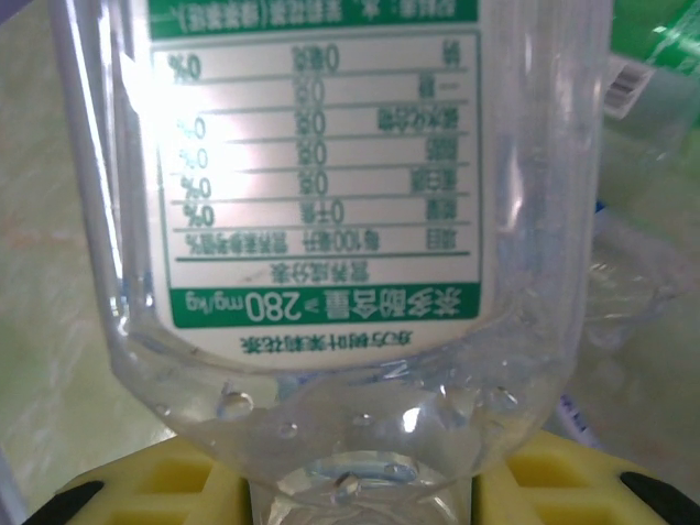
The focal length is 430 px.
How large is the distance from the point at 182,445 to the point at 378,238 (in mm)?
50

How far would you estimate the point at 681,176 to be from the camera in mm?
239

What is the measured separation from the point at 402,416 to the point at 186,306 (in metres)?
0.036

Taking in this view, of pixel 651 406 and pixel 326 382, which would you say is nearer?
pixel 326 382

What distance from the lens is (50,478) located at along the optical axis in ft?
0.804

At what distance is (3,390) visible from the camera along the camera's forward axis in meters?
0.272

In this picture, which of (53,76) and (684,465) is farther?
(53,76)

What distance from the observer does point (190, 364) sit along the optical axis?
63mm

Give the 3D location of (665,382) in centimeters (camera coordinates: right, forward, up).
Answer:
(15.3, 20.5, -5.8)

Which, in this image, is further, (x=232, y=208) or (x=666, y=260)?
(x=666, y=260)

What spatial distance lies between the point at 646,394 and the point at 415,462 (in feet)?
0.641

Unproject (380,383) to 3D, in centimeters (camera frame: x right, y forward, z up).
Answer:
(0.5, 6.4, -1.8)

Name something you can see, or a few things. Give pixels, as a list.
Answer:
- clear bottle [327,373]

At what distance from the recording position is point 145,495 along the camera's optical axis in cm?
6.1

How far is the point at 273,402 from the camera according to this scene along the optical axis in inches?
2.51

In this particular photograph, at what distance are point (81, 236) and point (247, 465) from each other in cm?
30.2

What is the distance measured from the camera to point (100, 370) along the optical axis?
264 millimetres

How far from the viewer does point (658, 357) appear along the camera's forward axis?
20.9cm
